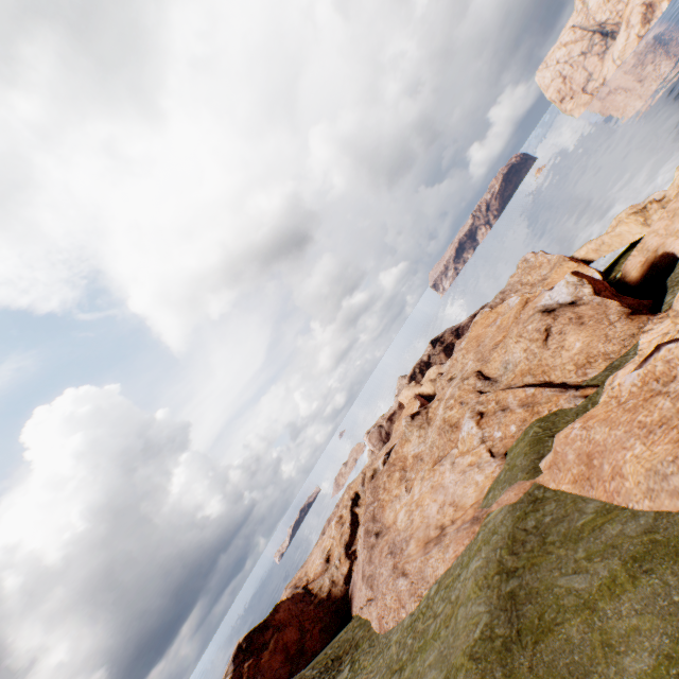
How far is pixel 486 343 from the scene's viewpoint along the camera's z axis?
43344 mm

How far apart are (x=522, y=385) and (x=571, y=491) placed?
614 inches

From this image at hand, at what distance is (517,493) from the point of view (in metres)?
17.9

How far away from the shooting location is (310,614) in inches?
1609

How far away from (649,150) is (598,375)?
65.3 metres

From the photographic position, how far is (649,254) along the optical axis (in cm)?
3066

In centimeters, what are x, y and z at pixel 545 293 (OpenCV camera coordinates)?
(1940, -434, 3192)

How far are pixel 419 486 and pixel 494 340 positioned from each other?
1992 centimetres

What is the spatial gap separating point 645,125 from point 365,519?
9428cm

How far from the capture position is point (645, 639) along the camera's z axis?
7551 mm

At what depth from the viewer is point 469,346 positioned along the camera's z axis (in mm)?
46656

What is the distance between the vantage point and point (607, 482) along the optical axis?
12477mm

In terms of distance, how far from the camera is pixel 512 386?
29.8m

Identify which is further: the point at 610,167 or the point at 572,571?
the point at 610,167

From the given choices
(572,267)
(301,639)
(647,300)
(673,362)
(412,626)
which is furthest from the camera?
(572,267)

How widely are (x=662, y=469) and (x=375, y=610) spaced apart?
24.1 m

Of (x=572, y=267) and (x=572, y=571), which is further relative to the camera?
(x=572, y=267)

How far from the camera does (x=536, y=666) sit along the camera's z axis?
31.0 ft

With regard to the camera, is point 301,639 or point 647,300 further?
point 301,639

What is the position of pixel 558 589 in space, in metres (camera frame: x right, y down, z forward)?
(7.07, 8.06, 10.95)

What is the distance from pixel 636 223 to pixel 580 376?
31.8 metres

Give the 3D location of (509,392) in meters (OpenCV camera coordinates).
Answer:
(14.30, 4.41, 28.52)

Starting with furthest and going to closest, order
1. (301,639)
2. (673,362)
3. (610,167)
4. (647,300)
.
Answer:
(610,167), (301,639), (647,300), (673,362)
